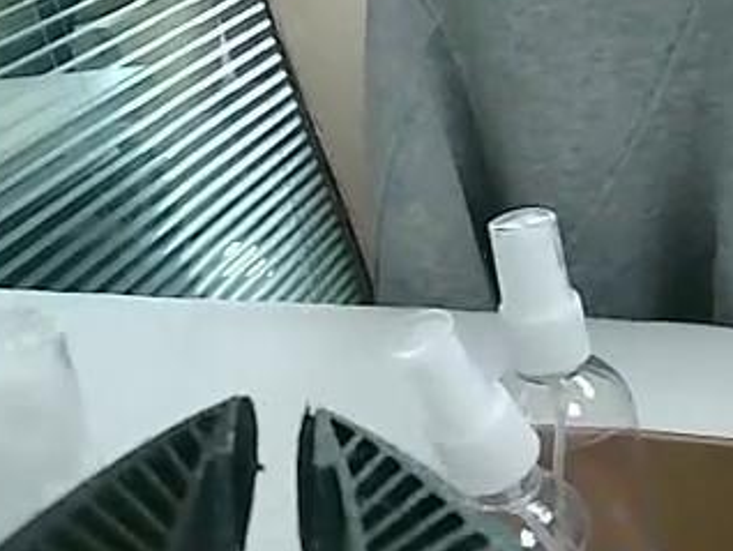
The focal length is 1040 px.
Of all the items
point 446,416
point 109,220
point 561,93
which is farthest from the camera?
point 109,220

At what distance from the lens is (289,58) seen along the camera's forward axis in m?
1.339

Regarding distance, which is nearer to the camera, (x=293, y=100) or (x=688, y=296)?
(x=688, y=296)

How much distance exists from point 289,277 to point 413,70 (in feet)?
2.939

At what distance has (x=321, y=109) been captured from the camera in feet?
4.619

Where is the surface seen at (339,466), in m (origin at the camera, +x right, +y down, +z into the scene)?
(-0.003, 0.021, 0.116)

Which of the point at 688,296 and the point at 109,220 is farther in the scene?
the point at 109,220

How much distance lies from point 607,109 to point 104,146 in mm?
748

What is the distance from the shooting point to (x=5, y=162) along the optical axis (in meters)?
1.000

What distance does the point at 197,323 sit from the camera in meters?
0.598

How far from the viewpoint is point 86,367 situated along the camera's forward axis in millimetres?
580

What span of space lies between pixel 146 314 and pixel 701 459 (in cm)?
37.5

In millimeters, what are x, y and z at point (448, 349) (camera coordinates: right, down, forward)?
(18, 17, 235)

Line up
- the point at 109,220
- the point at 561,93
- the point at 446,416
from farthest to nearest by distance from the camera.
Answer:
the point at 109,220 > the point at 561,93 > the point at 446,416

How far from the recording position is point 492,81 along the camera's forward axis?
1.703ft

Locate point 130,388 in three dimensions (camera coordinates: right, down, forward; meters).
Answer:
(-0.127, 0.061, 0.554)

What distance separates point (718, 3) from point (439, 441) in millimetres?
268

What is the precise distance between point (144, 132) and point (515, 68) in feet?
2.441

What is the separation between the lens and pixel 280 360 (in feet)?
1.796

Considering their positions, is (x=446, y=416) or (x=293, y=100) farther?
(x=293, y=100)

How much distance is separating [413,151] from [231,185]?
2.553 feet

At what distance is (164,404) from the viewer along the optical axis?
53.3 centimetres

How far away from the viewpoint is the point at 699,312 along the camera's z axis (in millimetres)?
535
